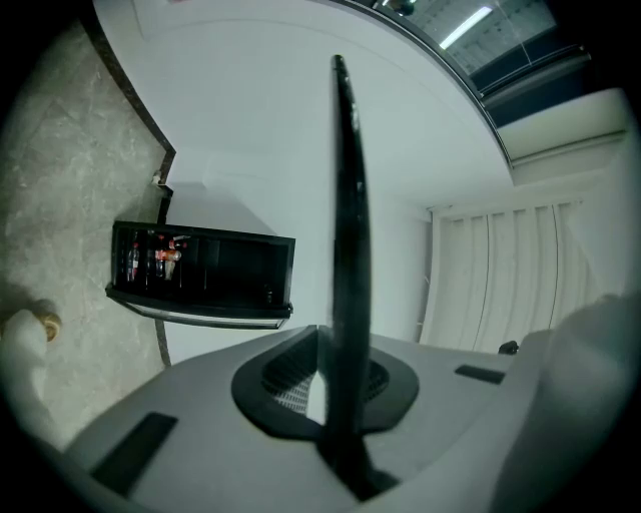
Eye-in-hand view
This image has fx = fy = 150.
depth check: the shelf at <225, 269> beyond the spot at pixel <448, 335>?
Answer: No.
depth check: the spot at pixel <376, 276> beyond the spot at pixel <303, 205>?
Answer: Yes.
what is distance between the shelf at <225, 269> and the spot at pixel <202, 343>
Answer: distance from the shelf at <225, 269> to the spot at pixel <202, 343> is roughly 65.6cm
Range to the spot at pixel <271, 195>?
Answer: The distance between the camera and the spot at pixel <271, 195> comes out to 103.8cm.
